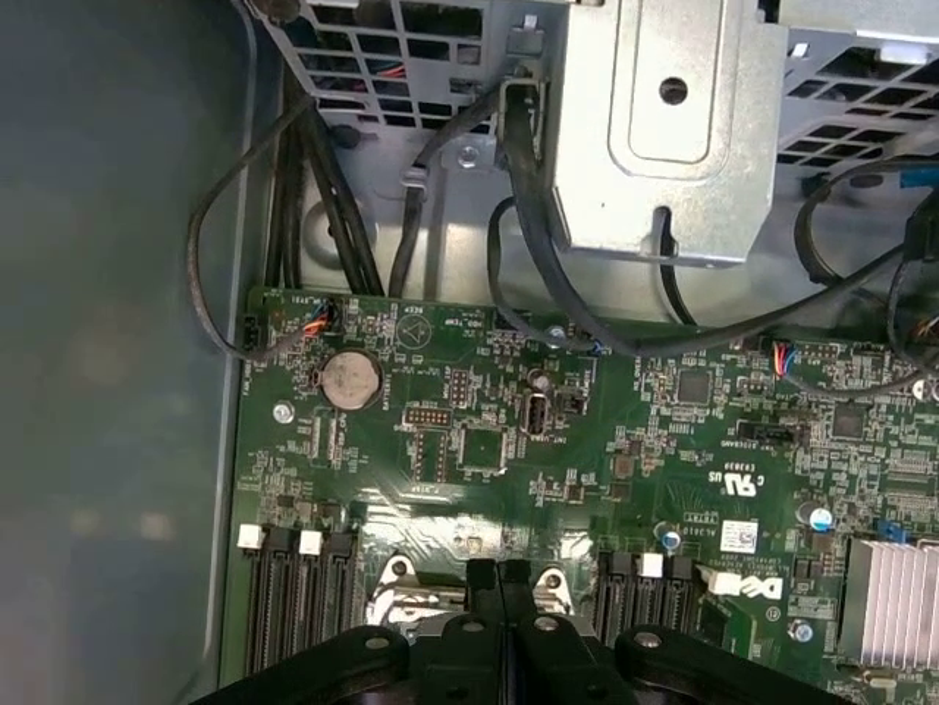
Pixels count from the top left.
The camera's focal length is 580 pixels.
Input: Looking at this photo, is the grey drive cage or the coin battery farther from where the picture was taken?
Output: The coin battery.
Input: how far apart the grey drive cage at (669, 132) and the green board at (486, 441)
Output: 12.1 centimetres.
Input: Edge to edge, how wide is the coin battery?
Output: 2.0 centimetres.
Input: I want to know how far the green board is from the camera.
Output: 21.0 centimetres.
